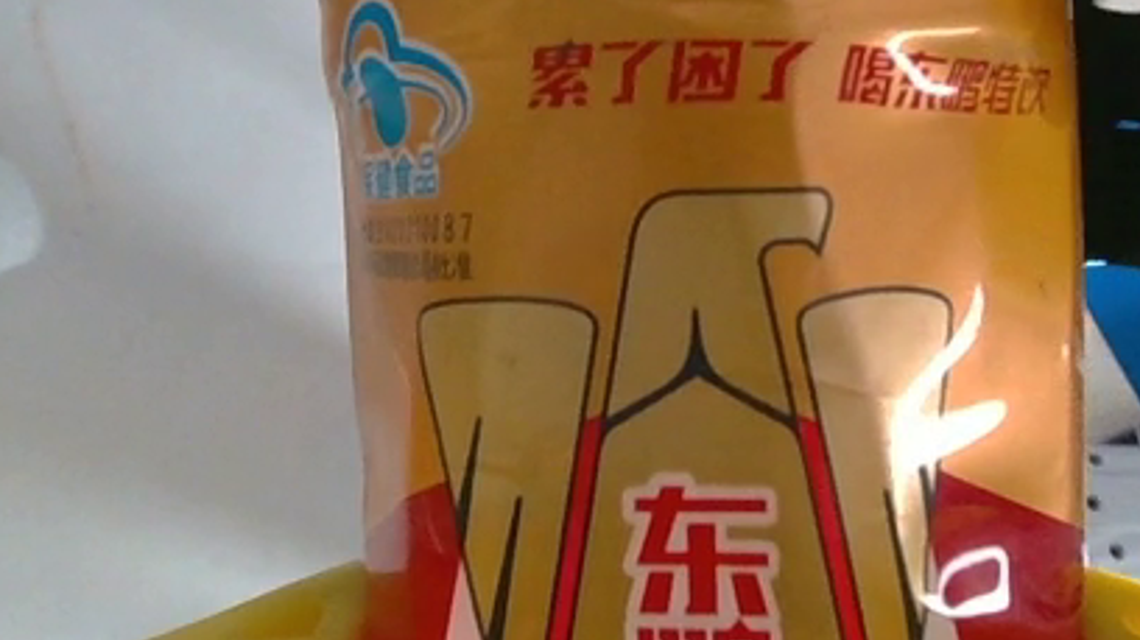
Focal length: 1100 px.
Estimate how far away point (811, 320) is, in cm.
6.2
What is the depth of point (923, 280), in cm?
6.4
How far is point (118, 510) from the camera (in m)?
0.298
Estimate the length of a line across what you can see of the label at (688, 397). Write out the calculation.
Real size ≈ 4.6 cm
Opposite edges: (360, 399), (1073, 395)
Apparent size = √((1073 - 360)² + (399 - 395)²) = 713 px
